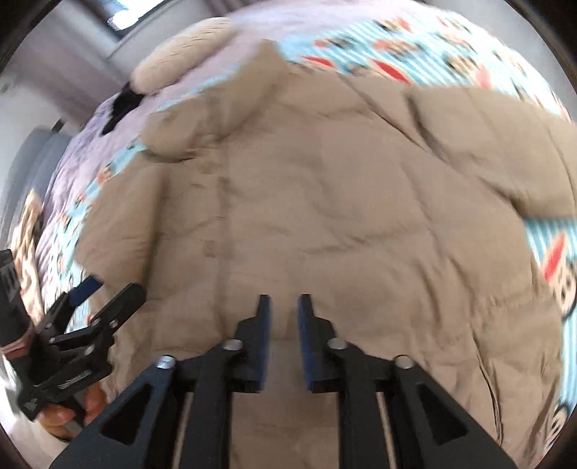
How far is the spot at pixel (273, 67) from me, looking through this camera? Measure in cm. about 18.6 centimeters
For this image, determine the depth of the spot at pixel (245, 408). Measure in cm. about 11.1 centimeters
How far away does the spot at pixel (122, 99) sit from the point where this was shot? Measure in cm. about 51.1 centimeters
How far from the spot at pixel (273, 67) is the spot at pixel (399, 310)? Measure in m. about 0.256 meters
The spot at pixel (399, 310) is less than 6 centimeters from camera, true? no
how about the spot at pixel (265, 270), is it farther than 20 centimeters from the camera no
